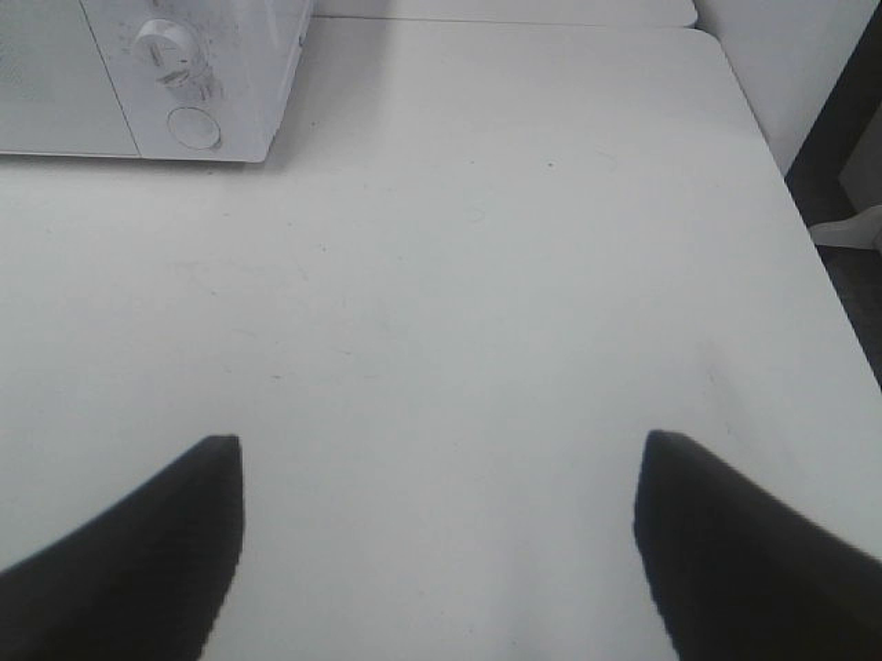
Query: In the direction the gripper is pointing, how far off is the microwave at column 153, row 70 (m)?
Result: 0.361 m
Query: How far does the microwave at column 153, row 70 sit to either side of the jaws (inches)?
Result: left: 6.8 in
